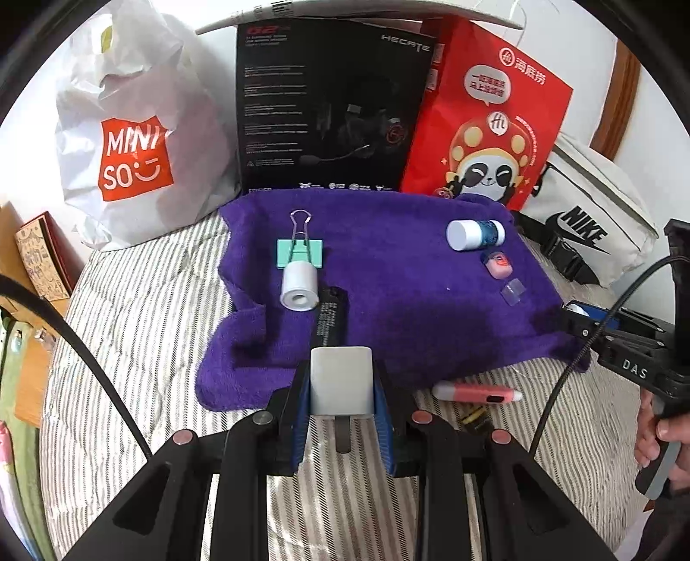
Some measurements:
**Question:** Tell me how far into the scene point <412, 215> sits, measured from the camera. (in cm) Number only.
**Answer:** 30.1

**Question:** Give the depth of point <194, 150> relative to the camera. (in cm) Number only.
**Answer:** 20.1

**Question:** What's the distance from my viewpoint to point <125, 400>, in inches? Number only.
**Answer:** 6.0

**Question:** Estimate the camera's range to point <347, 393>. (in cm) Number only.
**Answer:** 9.9

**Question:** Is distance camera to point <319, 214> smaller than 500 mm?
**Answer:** Yes.

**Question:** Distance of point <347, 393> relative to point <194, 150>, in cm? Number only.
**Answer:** 25.5

